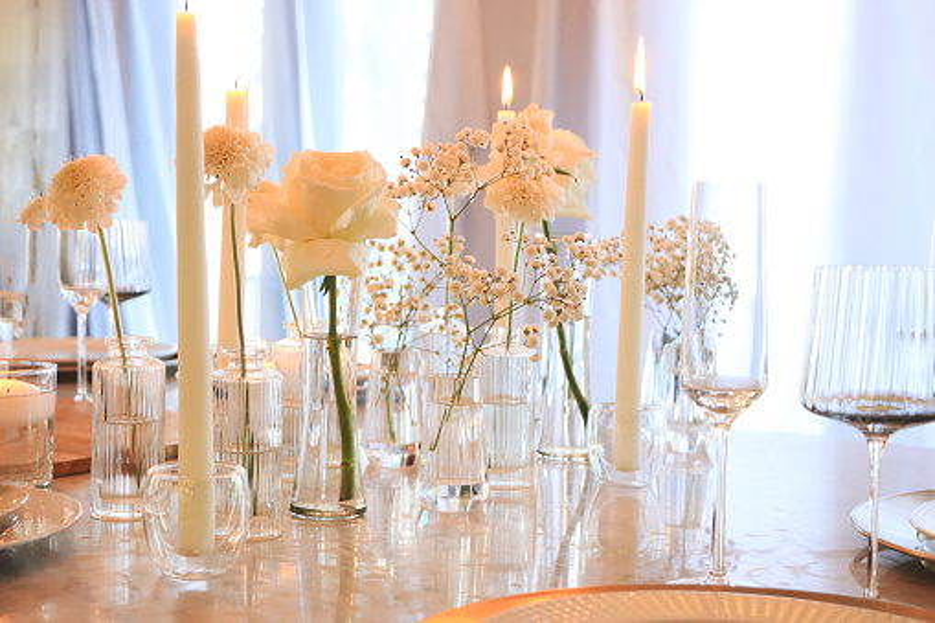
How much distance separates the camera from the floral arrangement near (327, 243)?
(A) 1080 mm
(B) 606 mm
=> (A)
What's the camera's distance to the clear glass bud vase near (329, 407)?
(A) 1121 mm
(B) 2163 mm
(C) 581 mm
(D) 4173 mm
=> (A)
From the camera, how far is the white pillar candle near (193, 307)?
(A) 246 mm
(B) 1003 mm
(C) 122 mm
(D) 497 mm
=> (B)
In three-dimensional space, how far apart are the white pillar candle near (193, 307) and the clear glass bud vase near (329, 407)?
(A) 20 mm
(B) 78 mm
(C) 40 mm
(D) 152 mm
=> (D)
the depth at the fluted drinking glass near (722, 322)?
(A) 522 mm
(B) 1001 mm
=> (B)
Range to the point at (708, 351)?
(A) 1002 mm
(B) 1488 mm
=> (A)
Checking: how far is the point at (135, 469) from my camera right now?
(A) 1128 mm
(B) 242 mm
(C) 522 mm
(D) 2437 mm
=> (A)
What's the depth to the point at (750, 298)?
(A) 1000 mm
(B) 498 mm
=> (A)
